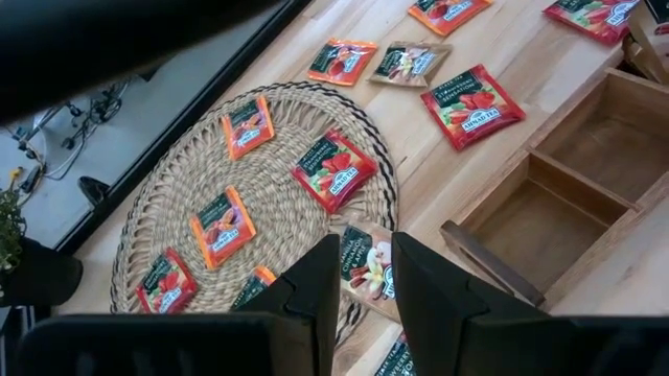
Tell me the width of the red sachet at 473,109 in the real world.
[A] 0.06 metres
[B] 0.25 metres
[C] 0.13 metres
[A] 0.06 metres
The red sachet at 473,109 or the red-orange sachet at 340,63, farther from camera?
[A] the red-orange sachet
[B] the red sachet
[A] the red-orange sachet
